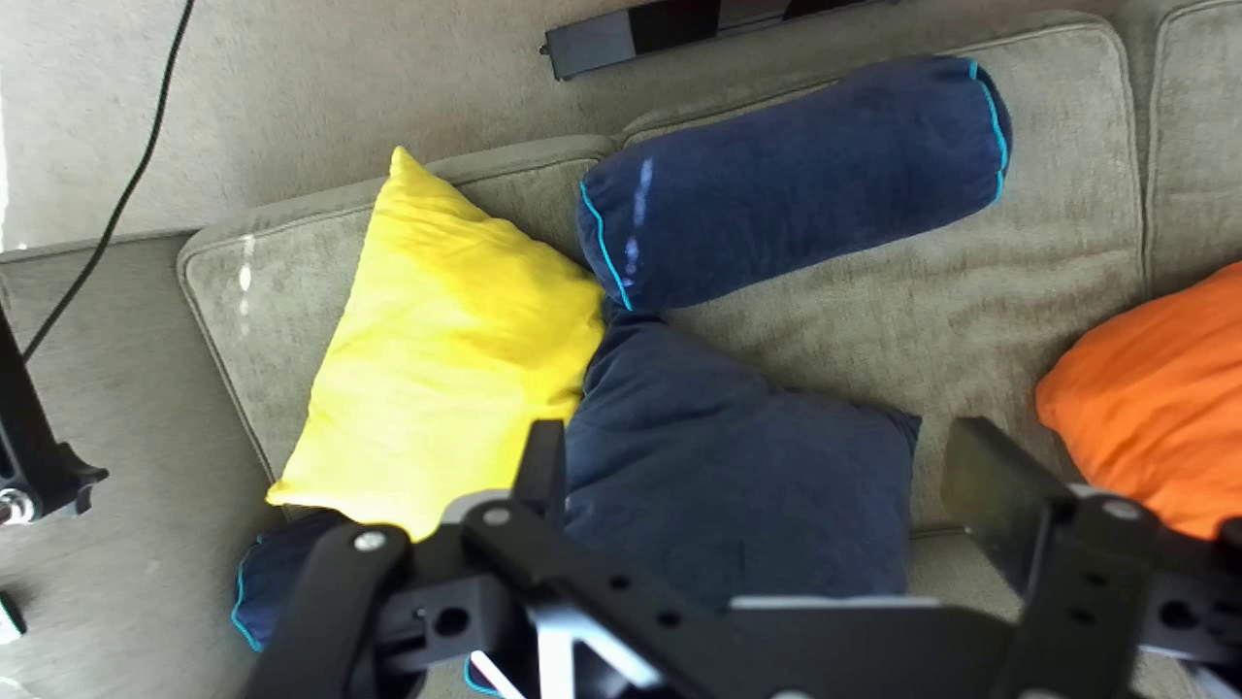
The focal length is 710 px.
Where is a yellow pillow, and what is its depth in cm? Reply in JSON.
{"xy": [468, 336], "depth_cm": 73.6}
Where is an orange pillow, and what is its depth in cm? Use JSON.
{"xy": [1140, 391], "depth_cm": 72.4}
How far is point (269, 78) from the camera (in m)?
1.27
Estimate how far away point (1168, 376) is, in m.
0.72
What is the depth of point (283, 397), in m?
0.92
